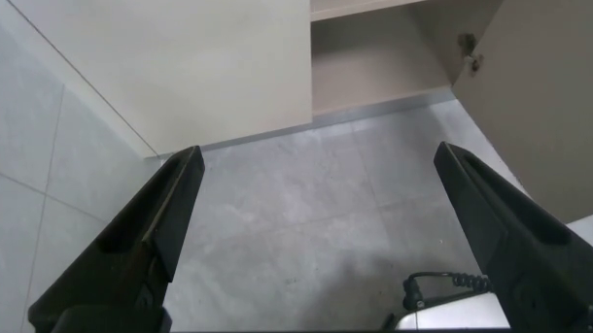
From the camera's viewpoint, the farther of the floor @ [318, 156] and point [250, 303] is the floor @ [318, 156].
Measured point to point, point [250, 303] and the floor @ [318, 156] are 40.5 cm apart.
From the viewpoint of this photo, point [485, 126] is 72.6 cm away.
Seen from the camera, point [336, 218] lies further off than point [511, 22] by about 21.2 cm.
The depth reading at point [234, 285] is 73.2 cm.
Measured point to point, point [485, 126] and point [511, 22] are 23.0 cm apart.
